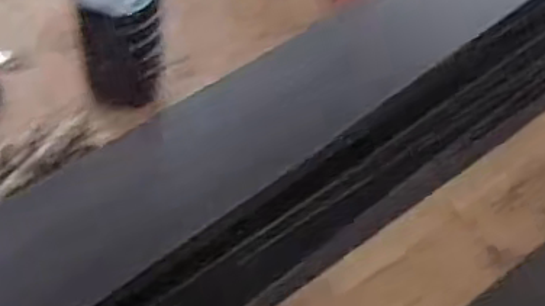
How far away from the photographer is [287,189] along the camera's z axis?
1.618 feet

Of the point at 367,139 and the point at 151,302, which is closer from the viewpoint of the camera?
the point at 151,302

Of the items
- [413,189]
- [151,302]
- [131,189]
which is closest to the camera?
[151,302]

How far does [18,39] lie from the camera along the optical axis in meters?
0.716

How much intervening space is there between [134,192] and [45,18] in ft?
1.001

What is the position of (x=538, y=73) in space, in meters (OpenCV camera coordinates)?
(0.223, -0.067, 0.669)

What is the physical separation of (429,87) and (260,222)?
0.173 meters

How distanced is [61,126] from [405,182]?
25.5 cm

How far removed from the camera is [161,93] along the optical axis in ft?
2.095

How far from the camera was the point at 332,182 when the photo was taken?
0.517 m

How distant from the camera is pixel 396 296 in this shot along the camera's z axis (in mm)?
560

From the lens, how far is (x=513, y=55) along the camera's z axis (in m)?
0.647

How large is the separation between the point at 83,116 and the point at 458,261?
296 millimetres

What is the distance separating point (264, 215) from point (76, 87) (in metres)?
0.252

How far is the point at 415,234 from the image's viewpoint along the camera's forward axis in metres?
0.606

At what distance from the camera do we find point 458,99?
60.6cm

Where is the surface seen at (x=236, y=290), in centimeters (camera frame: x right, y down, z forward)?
(-2.1, 8.0, 47.8)

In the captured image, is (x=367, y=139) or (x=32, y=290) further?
(x=367, y=139)

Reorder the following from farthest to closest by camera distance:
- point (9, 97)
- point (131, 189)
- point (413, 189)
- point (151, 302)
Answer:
point (9, 97)
point (413, 189)
point (131, 189)
point (151, 302)

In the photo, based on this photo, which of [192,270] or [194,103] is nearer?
[192,270]

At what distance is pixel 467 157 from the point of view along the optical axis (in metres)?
0.634

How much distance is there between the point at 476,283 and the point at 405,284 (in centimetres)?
4.9

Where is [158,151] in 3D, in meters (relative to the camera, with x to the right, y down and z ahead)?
(-0.071, -0.001, 0.509)
